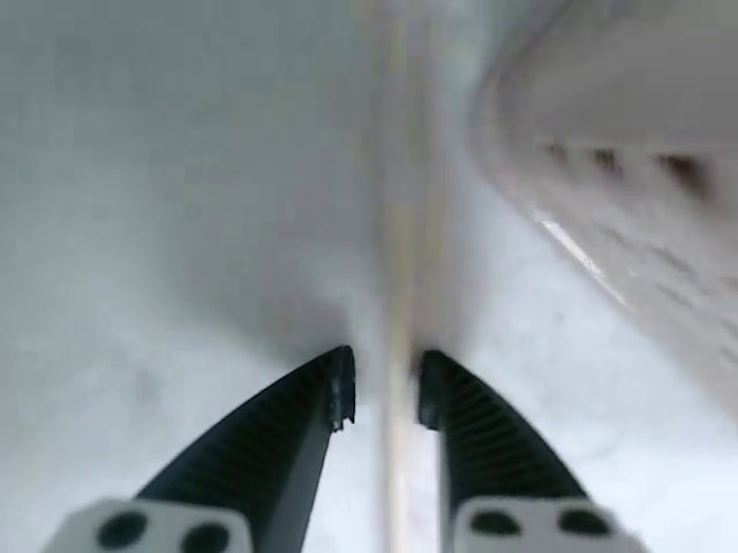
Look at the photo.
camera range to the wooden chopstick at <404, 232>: 13 centimetres.
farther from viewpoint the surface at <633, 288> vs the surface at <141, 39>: The surface at <633, 288>.
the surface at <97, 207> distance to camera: 12 centimetres.
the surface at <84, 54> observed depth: 11 centimetres.
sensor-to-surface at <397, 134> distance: 12 centimetres.
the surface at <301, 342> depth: 13 centimetres.
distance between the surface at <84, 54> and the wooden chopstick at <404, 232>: 8 centimetres.
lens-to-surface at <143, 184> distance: 12 centimetres.
